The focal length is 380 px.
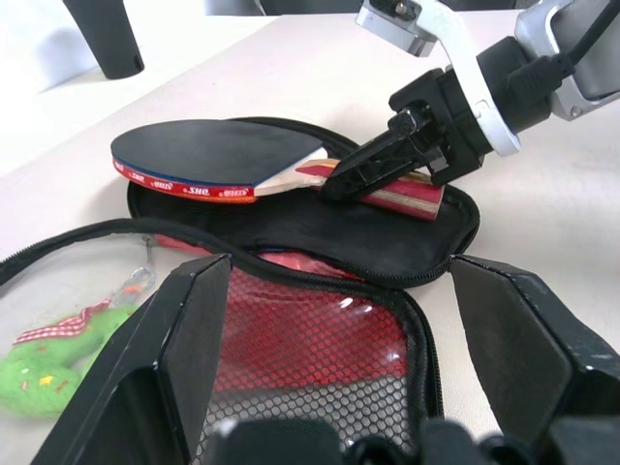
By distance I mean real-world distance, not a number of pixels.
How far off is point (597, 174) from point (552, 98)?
0.406 feet

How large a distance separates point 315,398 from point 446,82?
0.550ft

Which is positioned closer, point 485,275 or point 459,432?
point 459,432

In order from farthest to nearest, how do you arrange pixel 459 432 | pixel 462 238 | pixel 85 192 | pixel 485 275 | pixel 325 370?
pixel 85 192 > pixel 462 238 > pixel 325 370 > pixel 485 275 > pixel 459 432

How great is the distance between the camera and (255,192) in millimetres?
245

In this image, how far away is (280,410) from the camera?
0.160m

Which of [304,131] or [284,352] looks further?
[304,131]

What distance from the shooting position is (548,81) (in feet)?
0.579

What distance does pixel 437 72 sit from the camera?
20.4cm

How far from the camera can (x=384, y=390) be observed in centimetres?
16.5

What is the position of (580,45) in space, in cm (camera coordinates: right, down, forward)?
(12.2, -8.5, 17.1)

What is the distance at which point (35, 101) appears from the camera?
0.547 meters

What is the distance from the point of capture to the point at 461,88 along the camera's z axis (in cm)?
19.0

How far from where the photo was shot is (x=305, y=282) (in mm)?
208

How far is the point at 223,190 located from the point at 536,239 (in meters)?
0.196

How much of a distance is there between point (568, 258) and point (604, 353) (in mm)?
191

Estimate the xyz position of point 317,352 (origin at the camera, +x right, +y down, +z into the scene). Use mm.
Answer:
(3, 57, 182)

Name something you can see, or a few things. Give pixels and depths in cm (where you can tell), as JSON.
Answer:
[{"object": "table tennis paddle", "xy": [218, 161]}, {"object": "open case", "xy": [320, 232], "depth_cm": 24.6}]
